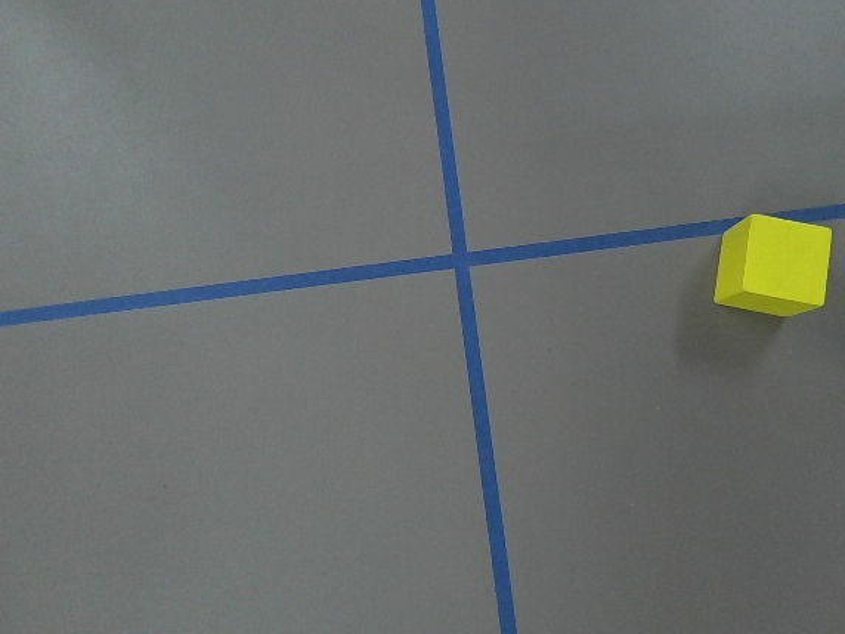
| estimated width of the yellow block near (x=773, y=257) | 6.5 cm. |
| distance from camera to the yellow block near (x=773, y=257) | 41.3 cm. |
